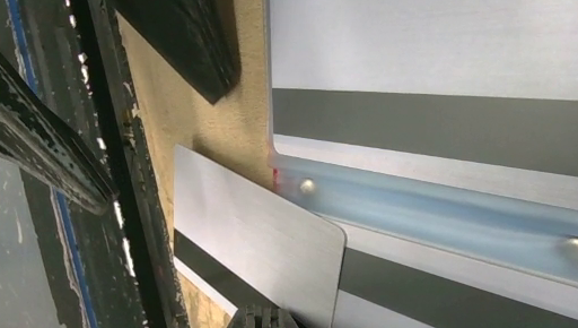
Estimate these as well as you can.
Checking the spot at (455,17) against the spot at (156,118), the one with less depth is the spot at (455,17).
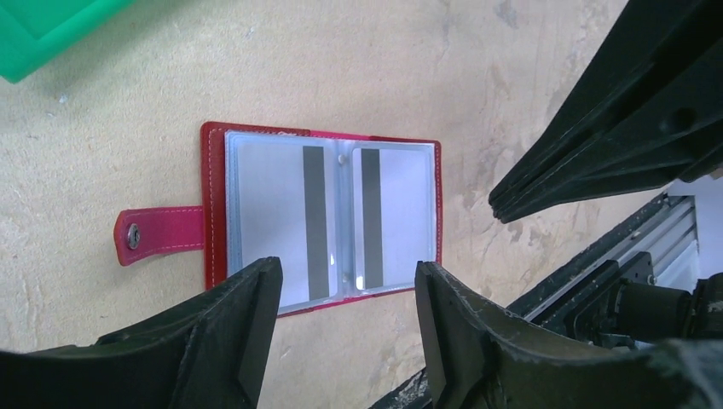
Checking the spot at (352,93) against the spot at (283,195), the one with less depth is the spot at (283,195).
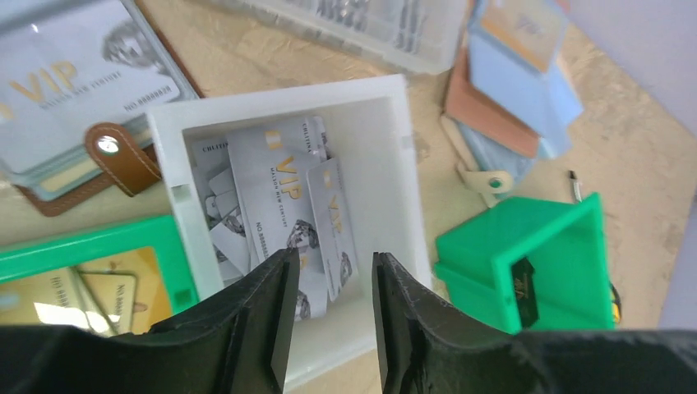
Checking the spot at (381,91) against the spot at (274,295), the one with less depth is the spot at (274,295).
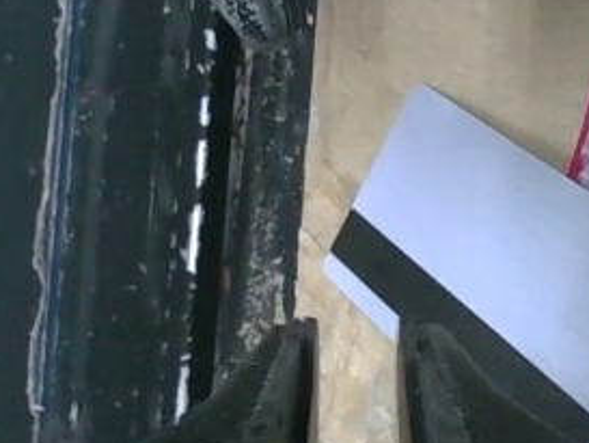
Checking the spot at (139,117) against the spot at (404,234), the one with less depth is the spot at (404,234).
